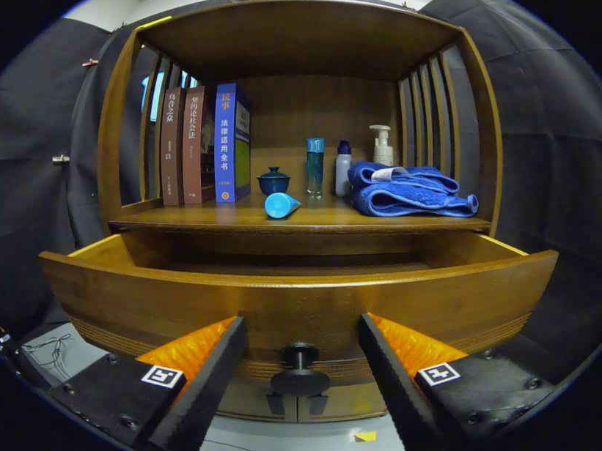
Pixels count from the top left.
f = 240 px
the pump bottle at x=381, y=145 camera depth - 475 millimeters
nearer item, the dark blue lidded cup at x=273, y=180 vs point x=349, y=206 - point x=349, y=206
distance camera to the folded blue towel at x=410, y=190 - 292 millimeters
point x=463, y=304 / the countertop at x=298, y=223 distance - 193 millimeters
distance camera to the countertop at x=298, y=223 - 267 millimeters
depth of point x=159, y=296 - 146 millimeters
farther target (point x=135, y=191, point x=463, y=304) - point x=135, y=191
